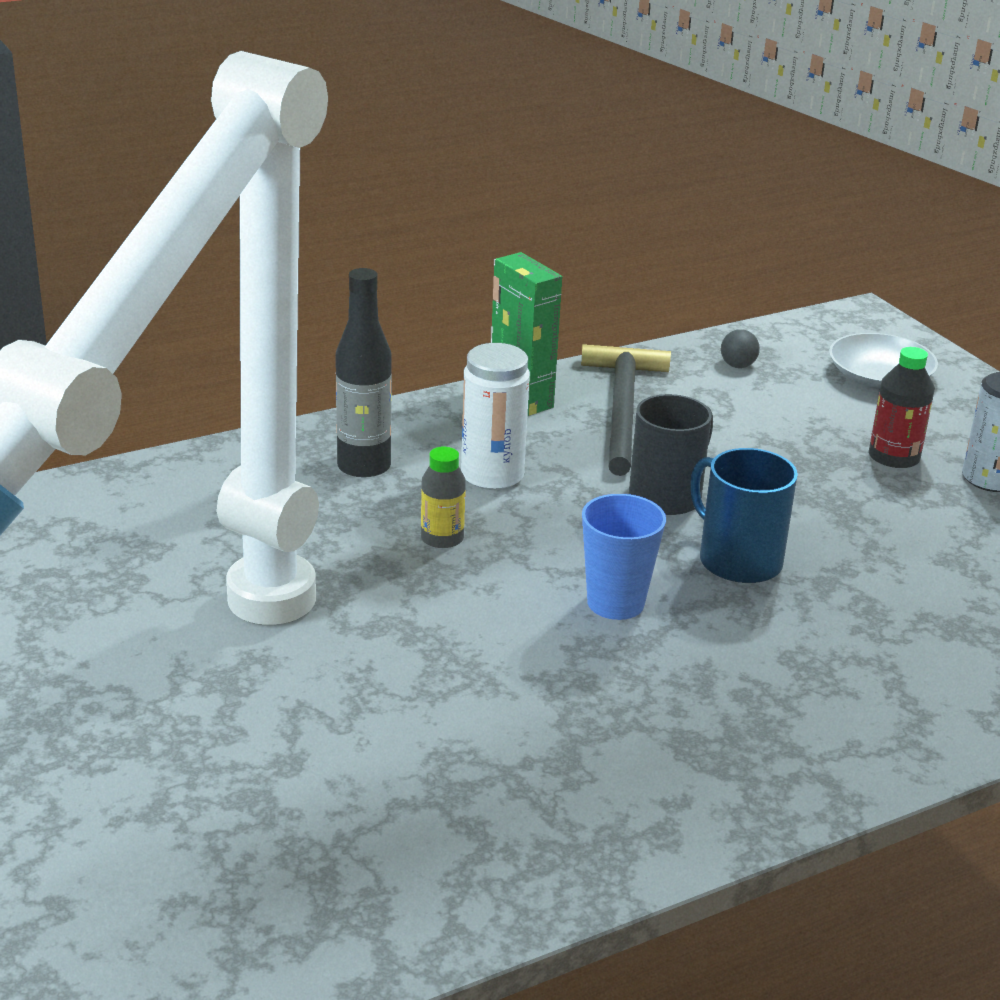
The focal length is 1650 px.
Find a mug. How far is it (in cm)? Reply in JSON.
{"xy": [669, 450], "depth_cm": 174.2}
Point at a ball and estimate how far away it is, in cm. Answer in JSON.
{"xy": [740, 348], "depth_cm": 205.2}
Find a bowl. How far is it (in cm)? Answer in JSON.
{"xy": [873, 356], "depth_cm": 211.2}
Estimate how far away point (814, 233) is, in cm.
418.5
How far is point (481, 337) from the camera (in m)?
3.614
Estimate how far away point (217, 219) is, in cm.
128.8
